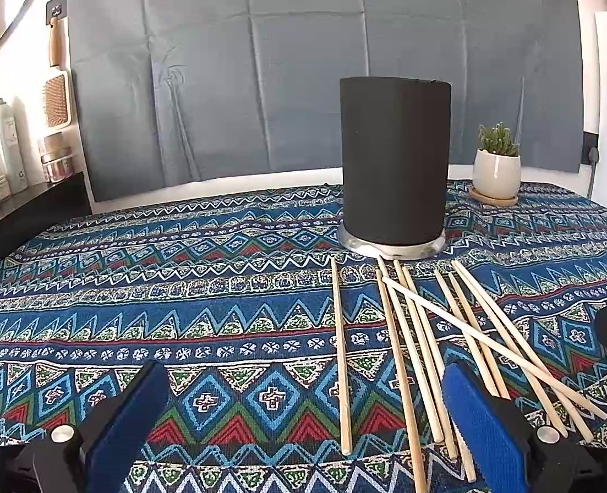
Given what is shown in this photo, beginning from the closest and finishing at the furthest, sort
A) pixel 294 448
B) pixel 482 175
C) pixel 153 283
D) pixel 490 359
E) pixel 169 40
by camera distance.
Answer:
pixel 294 448, pixel 490 359, pixel 153 283, pixel 482 175, pixel 169 40

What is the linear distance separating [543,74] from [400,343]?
0.764 meters

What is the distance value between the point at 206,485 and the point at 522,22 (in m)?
0.892

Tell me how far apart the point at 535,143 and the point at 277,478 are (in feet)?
2.699

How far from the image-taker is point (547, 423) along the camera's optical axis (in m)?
0.125

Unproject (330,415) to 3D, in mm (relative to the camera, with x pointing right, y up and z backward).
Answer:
(14, -84, -155)

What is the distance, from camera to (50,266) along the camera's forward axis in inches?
13.32

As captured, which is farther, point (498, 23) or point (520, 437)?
point (498, 23)

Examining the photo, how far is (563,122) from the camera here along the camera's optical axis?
23.84 inches

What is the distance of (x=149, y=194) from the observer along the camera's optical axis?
63.1cm

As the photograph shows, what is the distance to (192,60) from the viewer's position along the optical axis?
531 millimetres

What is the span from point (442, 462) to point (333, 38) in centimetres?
62.9

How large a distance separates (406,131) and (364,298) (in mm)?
141

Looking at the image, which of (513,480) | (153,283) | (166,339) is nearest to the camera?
(513,480)

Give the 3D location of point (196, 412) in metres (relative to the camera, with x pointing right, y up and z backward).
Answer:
(-0.057, -0.088, -0.159)

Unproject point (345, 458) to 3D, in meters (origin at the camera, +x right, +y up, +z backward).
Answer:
(0.019, -0.095, -0.131)

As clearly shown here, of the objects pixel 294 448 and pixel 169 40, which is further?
pixel 169 40

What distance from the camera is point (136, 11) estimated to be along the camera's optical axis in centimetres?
47.5

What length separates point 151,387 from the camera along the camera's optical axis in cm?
9.0

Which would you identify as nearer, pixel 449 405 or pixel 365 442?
pixel 449 405

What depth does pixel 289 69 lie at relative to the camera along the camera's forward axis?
552 mm

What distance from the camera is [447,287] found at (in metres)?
0.250

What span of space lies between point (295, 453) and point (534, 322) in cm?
18.4
